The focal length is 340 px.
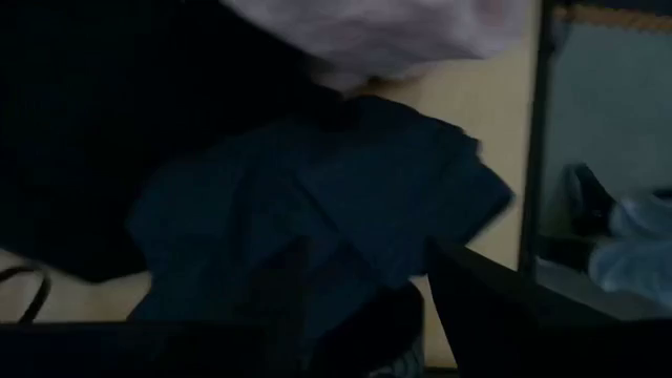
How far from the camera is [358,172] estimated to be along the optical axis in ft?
0.669

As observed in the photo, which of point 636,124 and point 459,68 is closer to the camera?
point 459,68

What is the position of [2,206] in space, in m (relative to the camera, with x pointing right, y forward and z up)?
(-0.243, 0.244, -0.010)

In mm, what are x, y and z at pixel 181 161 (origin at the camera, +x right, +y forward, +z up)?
(-106, 228, 21)

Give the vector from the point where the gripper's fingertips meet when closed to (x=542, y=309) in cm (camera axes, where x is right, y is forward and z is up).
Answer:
(2.7, -4.8, -0.2)

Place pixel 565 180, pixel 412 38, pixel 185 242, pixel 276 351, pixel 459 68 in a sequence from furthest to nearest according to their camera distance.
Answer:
pixel 565 180 > pixel 459 68 > pixel 185 242 > pixel 412 38 > pixel 276 351

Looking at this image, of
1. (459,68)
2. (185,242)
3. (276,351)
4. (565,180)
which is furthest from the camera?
(565,180)

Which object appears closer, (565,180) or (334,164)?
(334,164)

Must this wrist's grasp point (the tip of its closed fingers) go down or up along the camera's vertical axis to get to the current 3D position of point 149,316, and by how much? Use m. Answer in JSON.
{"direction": "down", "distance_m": 0.059}

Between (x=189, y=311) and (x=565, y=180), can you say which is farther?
(x=565, y=180)

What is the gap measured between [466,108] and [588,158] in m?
1.365

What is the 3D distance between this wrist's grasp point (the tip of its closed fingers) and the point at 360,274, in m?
0.102

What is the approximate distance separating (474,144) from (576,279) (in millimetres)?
1496

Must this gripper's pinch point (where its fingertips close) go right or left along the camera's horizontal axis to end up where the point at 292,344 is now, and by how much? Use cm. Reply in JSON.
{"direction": "left", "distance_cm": 2.2}

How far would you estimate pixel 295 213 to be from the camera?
203 millimetres

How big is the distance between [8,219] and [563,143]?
160.7 centimetres

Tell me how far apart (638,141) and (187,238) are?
1.831m

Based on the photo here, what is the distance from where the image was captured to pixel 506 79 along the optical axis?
1.144 ft

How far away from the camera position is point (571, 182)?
1.340 m

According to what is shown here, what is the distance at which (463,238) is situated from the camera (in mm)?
207

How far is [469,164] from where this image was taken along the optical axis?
212 millimetres

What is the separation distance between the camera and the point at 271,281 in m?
0.073

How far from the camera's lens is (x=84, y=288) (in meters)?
0.271

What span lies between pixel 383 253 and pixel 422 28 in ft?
0.398

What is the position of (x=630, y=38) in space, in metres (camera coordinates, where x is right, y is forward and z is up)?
(1.241, 1.432, 0.657)

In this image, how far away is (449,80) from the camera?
33.8 cm

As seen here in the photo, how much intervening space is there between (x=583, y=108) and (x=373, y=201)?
1.568 meters
